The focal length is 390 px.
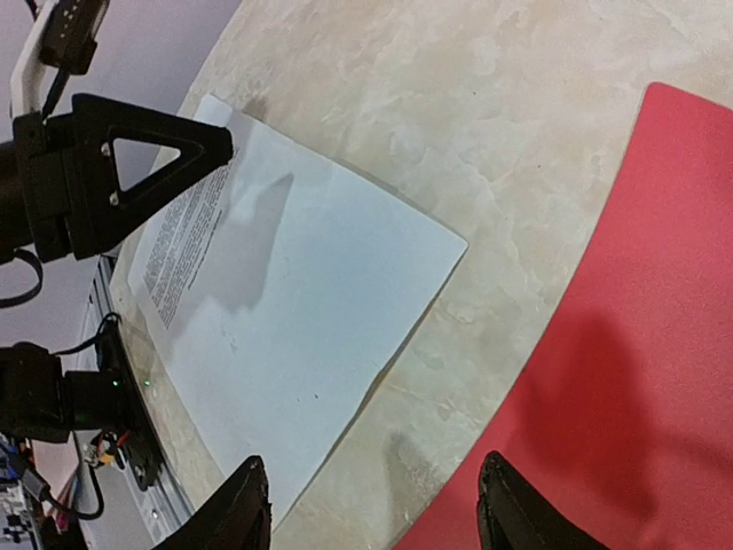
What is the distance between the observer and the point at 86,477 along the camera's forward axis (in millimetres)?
467

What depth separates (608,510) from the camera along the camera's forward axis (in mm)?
105

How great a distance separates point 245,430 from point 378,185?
0.166 metres

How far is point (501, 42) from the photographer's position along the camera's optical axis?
0.157 m

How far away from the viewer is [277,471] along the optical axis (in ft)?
0.662

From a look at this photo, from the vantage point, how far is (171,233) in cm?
31.3

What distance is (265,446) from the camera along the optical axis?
0.210 m

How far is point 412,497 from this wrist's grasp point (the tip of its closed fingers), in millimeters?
79

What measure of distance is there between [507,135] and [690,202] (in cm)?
8.0

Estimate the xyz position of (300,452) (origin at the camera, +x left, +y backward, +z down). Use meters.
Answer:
(0.036, -0.194, 0.096)

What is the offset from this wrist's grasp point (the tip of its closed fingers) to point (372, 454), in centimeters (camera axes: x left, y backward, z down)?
(-0.1, -7.7, 3.2)

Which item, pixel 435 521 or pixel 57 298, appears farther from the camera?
pixel 57 298

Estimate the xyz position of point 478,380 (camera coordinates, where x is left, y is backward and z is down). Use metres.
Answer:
(-0.043, -0.147, 0.042)

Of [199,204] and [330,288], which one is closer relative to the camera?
[330,288]

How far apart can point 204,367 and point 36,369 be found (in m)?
0.183

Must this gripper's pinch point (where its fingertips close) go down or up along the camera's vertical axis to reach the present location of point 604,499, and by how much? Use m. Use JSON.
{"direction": "down", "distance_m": 0.029}

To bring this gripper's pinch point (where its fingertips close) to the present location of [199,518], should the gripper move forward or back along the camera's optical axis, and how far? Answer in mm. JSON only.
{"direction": "back", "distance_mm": 31}

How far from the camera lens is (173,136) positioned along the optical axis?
0.505 feet

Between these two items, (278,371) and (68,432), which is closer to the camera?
(278,371)

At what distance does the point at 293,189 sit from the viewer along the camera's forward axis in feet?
0.726

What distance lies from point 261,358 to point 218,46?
322mm

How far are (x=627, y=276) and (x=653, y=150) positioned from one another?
49 mm

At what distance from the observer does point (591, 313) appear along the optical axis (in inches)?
4.88

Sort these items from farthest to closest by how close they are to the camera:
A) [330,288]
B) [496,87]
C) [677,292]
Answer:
[330,288] > [496,87] > [677,292]

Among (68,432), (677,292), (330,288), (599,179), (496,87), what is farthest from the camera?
(68,432)

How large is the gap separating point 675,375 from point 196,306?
0.944 feet

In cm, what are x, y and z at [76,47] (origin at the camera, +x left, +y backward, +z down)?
(14.2, -13.0, -11.0)
